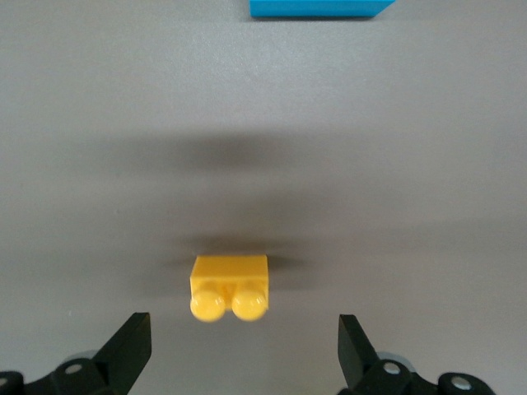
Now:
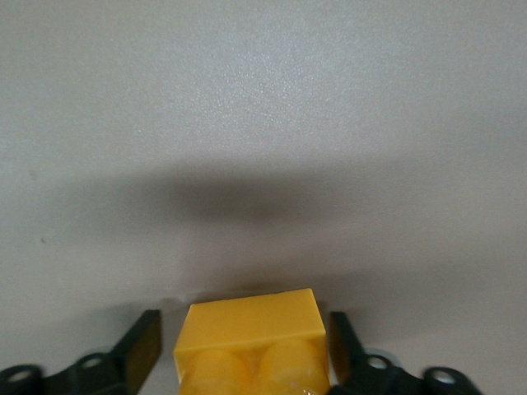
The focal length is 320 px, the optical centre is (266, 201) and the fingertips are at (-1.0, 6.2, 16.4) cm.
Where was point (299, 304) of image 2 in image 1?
[257, 262]
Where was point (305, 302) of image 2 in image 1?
[261, 261]
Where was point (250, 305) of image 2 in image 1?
[231, 261]
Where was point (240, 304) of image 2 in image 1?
[225, 259]
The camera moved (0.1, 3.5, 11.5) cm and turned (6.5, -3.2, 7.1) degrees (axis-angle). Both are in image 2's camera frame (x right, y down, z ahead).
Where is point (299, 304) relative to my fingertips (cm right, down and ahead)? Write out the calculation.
In image 1: (257, 262)
Lens distortion: small, but there's too little parallax to triangulate reliably
Estimated depth: about 14.7 cm
Right of the camera = (x - centre x) * depth / focal length = (299 - 266) * 14.7 / 320 = 1.5 cm
Down from the camera = (y - centre y) * depth / focal length = (304 - 201) * 14.7 / 320 = 4.7 cm
From the fingertips = (right, down, depth) - fingertips = (1.5, 4.7, 14.7) - (-1.0, 6.2, 16.4) = (2.5, -1.5, -1.7) cm
Between the fingers? maybe
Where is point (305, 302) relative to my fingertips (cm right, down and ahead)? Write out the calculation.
In image 1: (261, 261)
Lens distortion: small
Corrected for the turn = (261, 261) rotated by (-6.5, 3.2, -7.1) degrees = (289, 299)
Parallax in x = 289 - 305 = -16 px
Pixels from centre = 289 - 266 = 23 px
Depth = (focal length * move right - pixels from centre * move ahead) / parallax = (320 * 0.1 - 23 * 11.5) / (-16) = (32 - 264.5) / (-16) = -232.5 / (-16) = 14.5 cm
Right of the camera = (x - centre x) * depth / focal length = (305 - 266) * 14.5 / 320 = 1.8 cm
Down from the camera = (y - centre y) * depth / focal length = (302 - 201) * 14.5 / 320 = 4.6 cm
From the fingertips = (right, down, depth) - fingertips = (1.8, 4.6, 14.5) - (-1.0, 6.2, 16.4) = (2.8, -1.6, -1.9) cm
Between the fingers? maybe
